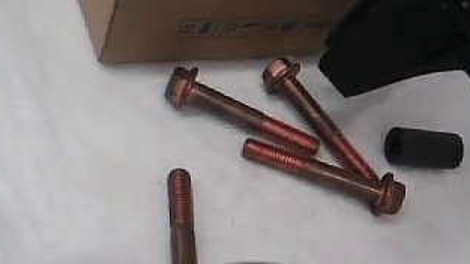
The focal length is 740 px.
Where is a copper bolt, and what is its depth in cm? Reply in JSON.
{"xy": [383, 194], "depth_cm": 32.5}
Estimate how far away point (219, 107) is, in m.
0.327
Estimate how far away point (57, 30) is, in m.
0.330
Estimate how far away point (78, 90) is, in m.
0.315
